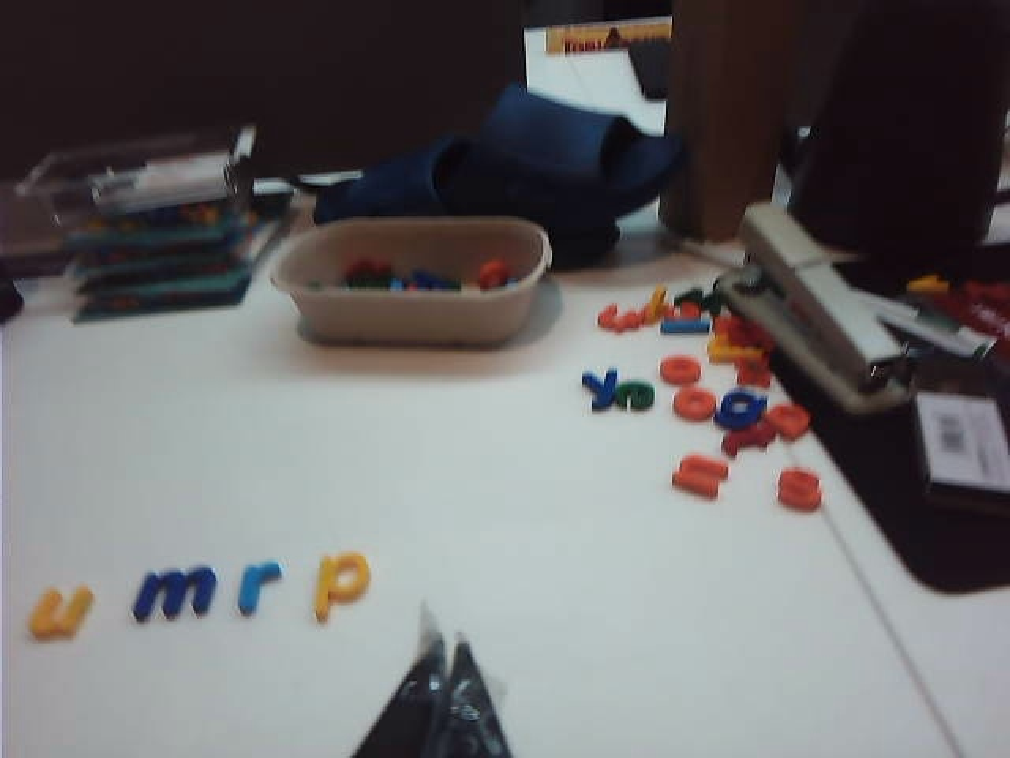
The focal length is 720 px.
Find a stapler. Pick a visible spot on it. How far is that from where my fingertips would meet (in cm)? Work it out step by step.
Where the fingertips would meet: at (447, 656), depth ≈ 9.6 cm
Stapler: at (791, 291), depth ≈ 43.7 cm
Forward = object depth - fingertip depth = 43.7 - 9.6 = 34.1 cm
Right of the fingertips ≈ 17.7 cm
Down from the fingertips ≈ -8.9 cm
Distance = √(forward² + right² + down²) = √(34.1² + 17.7² + (-8.9)²) = 39.4 cm
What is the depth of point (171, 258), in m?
0.567
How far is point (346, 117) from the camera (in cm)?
67.4
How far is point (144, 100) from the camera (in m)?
0.654
